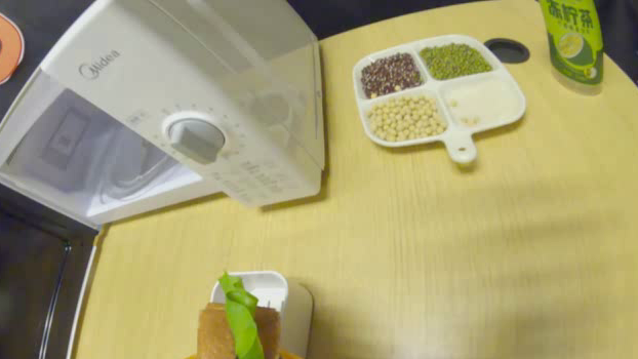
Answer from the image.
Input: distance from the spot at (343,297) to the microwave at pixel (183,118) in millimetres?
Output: Approx. 187mm
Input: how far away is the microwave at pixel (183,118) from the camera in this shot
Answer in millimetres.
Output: Approx. 199mm
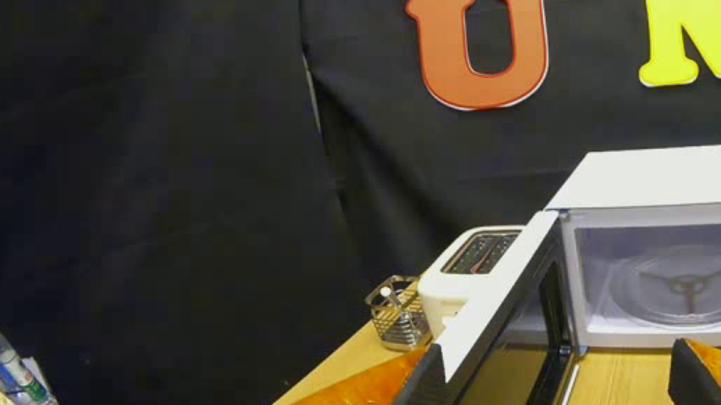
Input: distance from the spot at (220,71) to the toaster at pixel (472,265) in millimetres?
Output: Approx. 639mm
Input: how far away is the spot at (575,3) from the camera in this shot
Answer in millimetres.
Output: Approx. 650mm
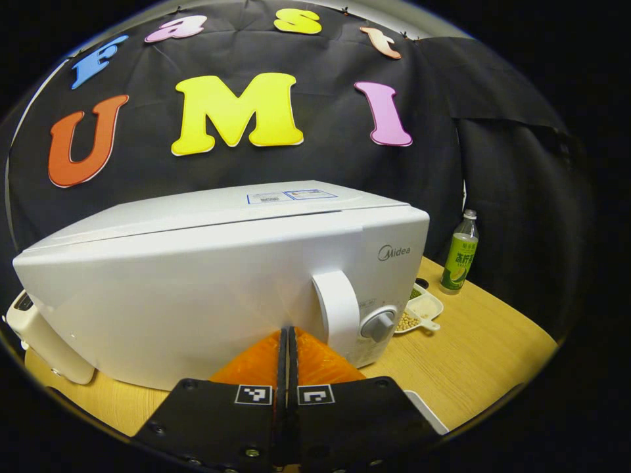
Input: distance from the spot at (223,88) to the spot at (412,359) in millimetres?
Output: Approx. 756mm
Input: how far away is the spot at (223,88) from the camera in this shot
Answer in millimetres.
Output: Approx. 375mm
